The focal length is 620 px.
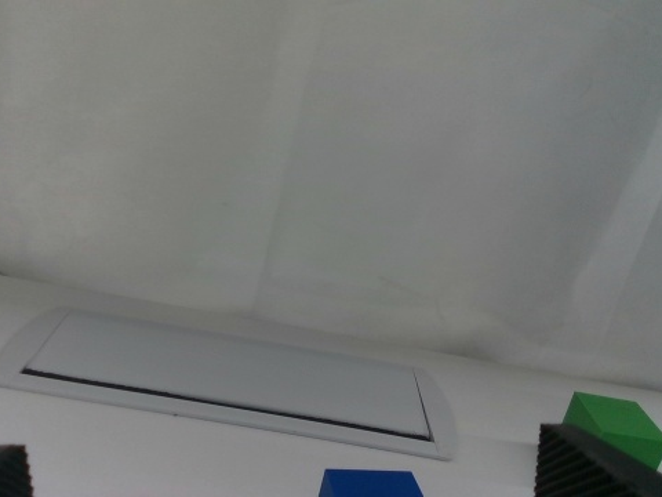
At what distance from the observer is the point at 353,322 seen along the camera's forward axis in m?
0.588

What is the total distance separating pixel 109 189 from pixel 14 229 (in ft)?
0.324

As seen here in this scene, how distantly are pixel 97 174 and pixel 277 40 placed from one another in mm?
191

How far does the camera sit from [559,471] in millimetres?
105

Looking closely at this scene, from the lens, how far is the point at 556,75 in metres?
0.504

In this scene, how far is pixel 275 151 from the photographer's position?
51.7 centimetres

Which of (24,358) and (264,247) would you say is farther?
(264,247)

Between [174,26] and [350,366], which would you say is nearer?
[174,26]

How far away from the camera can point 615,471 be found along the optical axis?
9.2 cm

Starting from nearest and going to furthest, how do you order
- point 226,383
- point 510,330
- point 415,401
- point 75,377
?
point 75,377
point 226,383
point 415,401
point 510,330

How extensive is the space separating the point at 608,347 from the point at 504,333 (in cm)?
10.6

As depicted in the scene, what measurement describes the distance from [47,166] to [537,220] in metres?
0.422

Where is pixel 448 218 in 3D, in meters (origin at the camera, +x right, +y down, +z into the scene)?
(0.102, -0.026, 0.549)

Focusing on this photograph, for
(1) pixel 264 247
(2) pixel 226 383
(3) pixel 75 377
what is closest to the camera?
(3) pixel 75 377

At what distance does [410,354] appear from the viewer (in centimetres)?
58.7

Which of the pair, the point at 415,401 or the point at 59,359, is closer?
the point at 59,359

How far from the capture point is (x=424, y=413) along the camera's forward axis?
496 millimetres

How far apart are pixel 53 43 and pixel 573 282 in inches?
19.15

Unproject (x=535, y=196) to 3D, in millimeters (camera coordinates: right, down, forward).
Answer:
(174, -44, 543)

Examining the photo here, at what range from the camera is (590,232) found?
1.842 feet

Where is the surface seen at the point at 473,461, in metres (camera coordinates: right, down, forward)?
(0.103, 0.154, 0.459)

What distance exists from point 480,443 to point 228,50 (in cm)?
35.9

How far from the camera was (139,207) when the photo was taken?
53.7 cm
